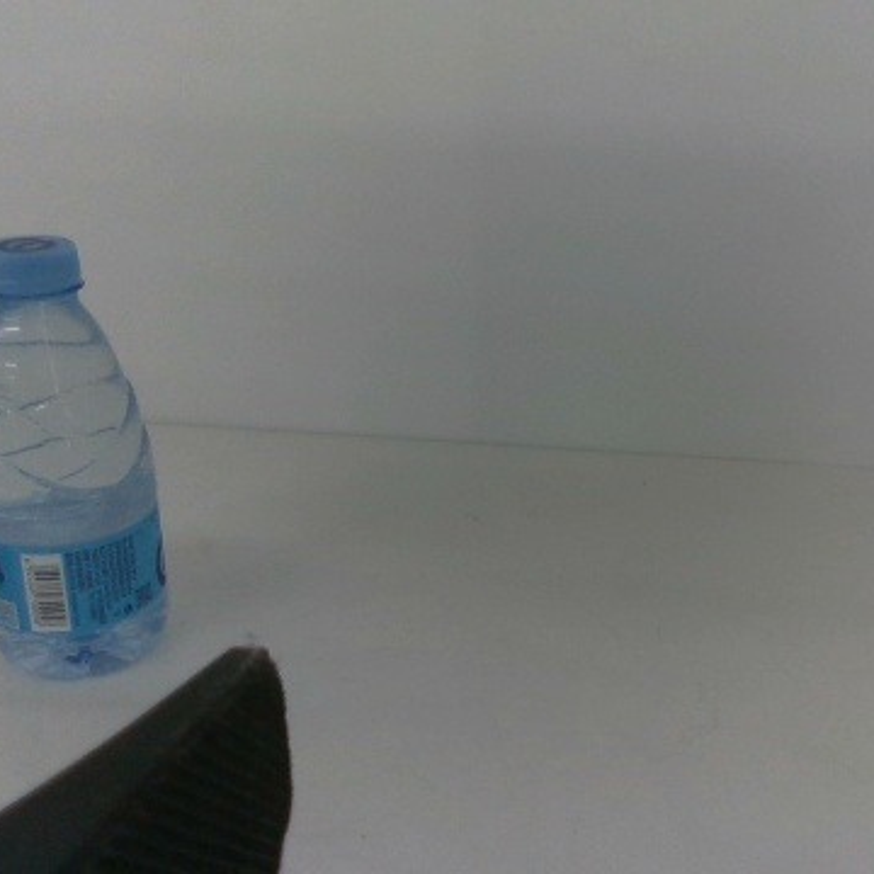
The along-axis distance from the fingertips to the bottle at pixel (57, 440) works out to 26.4 centimetres.
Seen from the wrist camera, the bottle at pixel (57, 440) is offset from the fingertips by 18.7 centimetres left.
